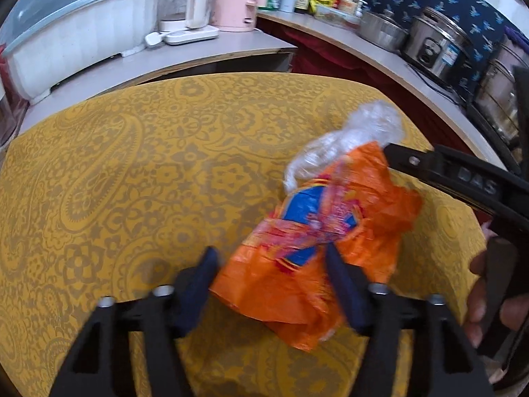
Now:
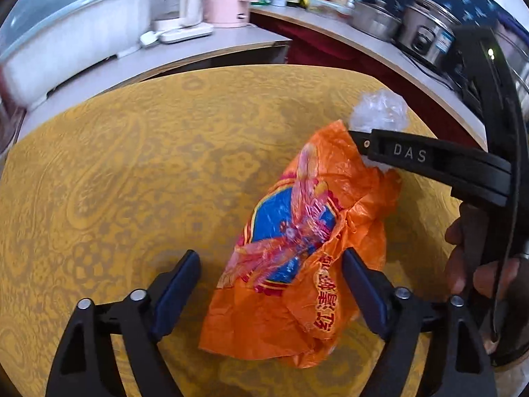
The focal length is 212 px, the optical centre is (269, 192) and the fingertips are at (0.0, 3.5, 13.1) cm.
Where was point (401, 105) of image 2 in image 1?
[395, 116]
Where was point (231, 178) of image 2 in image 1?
[220, 191]
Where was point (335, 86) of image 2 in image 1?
[336, 97]
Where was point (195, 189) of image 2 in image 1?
[185, 200]
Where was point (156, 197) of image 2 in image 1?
[147, 205]
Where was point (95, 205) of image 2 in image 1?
[88, 208]
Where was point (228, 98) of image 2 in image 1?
[225, 106]
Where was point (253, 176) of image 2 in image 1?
[243, 189]
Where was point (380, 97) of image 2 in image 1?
[375, 107]
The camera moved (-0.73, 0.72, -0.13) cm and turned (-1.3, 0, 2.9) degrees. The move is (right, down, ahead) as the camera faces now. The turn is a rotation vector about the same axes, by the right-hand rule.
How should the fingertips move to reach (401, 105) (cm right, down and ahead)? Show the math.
Same point in image 1: (395, 116)
Lens distortion: too large to triangulate
Depth by eye ≈ 15.5 cm
Right of the camera ≈ 12.1 cm
Down from the camera ≈ -8.0 cm
From the fingertips = (right, down, depth) - fingertips = (12.1, -8.0, 15.5) - (0.0, 3.5, 13.1) = (12.1, -11.5, 2.4) cm
Would the fingertips close on that exact spot? no
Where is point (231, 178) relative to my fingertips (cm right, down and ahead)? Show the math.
Same point in image 1: (220, 191)
Lens distortion: small
Corrected for the turn = (220, 191) rotated by (1.3, 0, -2.9) degrees = (220, 189)
Parallax in x = 220 - 231 = -11 px
Pixels from centre = 220 - 269 = -49 px
Depth = (focal length × move right - pixels from centre × move ahead) / parallax = (212 × (-0.73) - (-49) × (-0.13)) / (-11) = (-154.76 - 6.37) / (-11) = -161.13 / (-11) = 14.6 cm
Right of the camera = (x - centre x) × depth / focal length = (231 - 269) × 14.6 / 212 = -2.6 cm
Down from the camera = (y - centre y) × depth / focal length = (178 - 192) × 14.6 / 212 = -1.0 cm
From the fingertips = (right, down, depth) - fingertips = (-2.6, -1.0, 14.6) - (0.0, 3.5, 13.1) = (-2.6, -4.5, 1.5) cm
Would the fingertips close on that exact spot? no
